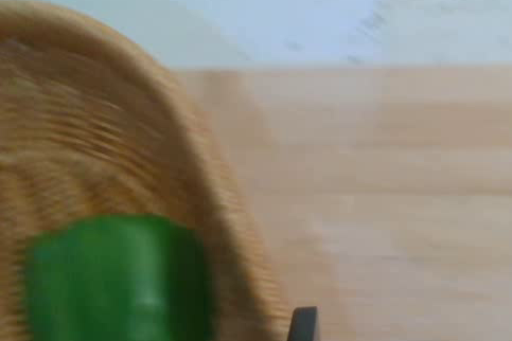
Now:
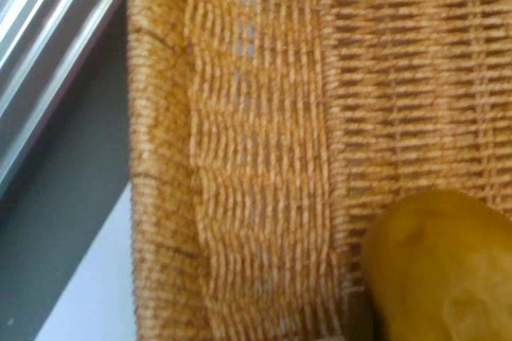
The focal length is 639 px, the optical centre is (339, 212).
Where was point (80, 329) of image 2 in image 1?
out of view
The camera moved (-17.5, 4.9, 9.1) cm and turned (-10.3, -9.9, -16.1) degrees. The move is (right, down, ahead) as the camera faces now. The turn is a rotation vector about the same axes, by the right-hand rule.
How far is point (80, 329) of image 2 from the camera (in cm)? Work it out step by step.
Same point in image 1: out of view, so can't triangulate
Depth ≈ 25.5 cm
